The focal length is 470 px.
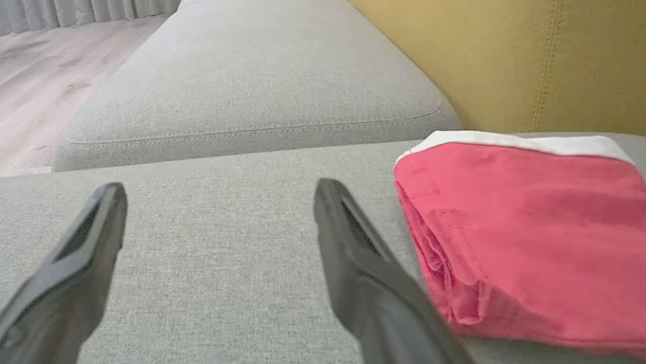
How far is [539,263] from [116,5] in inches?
146.53

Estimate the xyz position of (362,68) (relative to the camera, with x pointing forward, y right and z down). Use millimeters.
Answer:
(706, 55, -166)

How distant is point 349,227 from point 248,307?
0.559 feet

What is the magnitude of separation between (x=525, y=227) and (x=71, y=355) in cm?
23.2

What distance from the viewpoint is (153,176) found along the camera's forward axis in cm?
39.2

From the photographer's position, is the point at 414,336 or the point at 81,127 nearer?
the point at 414,336

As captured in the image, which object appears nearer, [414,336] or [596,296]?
[414,336]

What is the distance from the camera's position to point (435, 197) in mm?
282

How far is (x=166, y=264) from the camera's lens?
0.275 m

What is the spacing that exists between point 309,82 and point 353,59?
120 millimetres

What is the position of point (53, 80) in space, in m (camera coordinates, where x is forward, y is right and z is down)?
(1.990, -1.267, -0.484)

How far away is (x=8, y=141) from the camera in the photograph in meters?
1.378

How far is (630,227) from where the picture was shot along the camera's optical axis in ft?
0.960

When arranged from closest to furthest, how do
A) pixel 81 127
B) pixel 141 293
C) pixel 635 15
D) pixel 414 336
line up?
pixel 414 336 → pixel 141 293 → pixel 635 15 → pixel 81 127

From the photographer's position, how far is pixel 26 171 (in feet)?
3.917

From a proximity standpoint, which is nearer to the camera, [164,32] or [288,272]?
[288,272]

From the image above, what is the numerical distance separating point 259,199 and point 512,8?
0.420 meters

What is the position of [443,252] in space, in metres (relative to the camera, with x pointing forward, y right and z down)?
(0.250, 0.057, 0.034)

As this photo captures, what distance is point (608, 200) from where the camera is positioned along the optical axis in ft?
0.973

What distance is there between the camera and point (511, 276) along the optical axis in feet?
0.766

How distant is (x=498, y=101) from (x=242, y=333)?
1.699 ft

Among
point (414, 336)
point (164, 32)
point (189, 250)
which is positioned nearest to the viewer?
point (414, 336)

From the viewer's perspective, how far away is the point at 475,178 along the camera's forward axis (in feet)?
0.961
